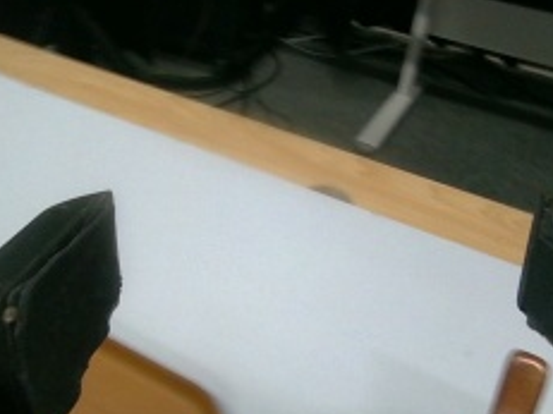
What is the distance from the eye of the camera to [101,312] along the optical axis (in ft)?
0.28

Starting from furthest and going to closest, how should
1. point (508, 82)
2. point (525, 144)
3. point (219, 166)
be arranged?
point (508, 82)
point (525, 144)
point (219, 166)

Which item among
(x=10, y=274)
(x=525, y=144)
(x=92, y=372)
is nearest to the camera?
(x=10, y=274)

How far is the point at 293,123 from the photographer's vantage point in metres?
1.69

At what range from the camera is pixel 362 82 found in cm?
191.8

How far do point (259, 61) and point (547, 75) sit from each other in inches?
44.50

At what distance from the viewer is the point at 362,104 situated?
1805 millimetres

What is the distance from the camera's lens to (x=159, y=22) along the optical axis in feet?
5.59

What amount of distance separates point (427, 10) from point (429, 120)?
1.197 ft

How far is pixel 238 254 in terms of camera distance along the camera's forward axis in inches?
15.83

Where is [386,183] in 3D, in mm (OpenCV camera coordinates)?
(107, -24, 513)

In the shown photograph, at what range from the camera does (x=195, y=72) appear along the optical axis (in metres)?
1.87

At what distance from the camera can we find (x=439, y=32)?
1.59m

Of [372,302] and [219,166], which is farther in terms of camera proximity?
[219,166]

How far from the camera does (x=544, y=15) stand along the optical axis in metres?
1.44

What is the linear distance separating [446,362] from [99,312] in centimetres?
30.9

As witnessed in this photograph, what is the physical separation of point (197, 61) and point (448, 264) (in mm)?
1619

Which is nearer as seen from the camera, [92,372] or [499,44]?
[92,372]

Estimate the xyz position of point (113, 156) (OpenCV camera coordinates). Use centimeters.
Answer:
(-15.2, -4.7, 48.0)

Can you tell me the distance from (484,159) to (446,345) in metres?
1.39

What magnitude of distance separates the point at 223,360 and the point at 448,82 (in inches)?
73.10

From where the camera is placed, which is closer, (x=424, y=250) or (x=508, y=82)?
(x=424, y=250)

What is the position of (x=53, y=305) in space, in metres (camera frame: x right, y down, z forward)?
(-0.030, 0.013, 0.071)
